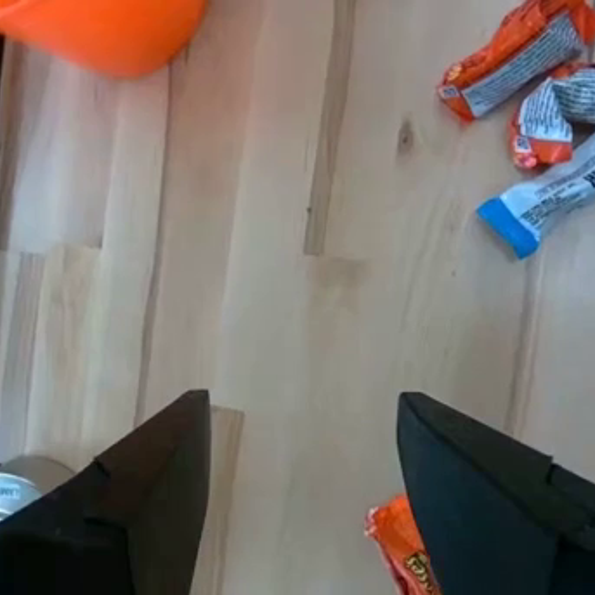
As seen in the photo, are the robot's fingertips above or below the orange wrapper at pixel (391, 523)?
above
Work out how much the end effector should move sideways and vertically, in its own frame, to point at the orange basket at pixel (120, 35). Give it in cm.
8.1 centimetres left, then 9.4 centimetres up
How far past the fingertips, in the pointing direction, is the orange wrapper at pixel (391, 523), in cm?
14.2 centimetres
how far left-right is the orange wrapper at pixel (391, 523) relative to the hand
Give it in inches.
2.4 inches right
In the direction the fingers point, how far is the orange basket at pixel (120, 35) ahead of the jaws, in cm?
22.7 centimetres
